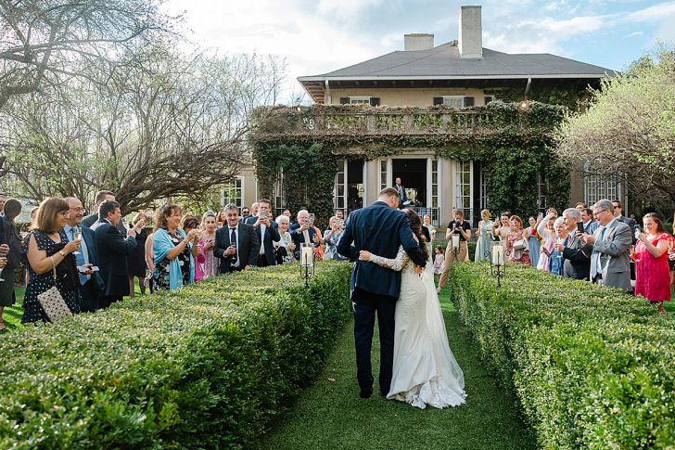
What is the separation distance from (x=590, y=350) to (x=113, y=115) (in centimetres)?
1807

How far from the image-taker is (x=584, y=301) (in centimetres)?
550

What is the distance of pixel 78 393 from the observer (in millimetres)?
2643

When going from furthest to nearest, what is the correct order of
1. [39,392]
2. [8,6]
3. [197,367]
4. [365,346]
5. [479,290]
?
[8,6] → [479,290] → [365,346] → [197,367] → [39,392]

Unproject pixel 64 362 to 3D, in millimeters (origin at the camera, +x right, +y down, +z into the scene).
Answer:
(-1521, 764, 3250)

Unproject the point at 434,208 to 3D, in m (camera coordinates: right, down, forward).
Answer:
(4.45, -0.77, 25.36)

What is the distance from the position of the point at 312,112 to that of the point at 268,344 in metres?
21.3

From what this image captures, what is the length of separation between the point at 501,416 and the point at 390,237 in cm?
212

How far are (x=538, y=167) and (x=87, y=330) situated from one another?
22.8 m

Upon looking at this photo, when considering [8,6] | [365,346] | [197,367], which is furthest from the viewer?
[8,6]

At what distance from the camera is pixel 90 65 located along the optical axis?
40.1 feet

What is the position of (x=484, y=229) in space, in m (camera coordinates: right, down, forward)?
(4.47, 0.14, 16.73)

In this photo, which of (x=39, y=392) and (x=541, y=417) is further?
(x=541, y=417)

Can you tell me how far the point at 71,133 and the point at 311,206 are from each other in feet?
34.5

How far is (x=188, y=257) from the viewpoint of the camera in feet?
30.1

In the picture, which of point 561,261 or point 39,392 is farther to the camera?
point 561,261

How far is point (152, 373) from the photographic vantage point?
2.99m

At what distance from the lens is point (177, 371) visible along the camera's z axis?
307cm

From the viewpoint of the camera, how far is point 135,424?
2.40 metres

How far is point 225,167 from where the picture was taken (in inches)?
857

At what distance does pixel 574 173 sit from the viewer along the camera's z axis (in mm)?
25597

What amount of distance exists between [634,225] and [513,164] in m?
13.8
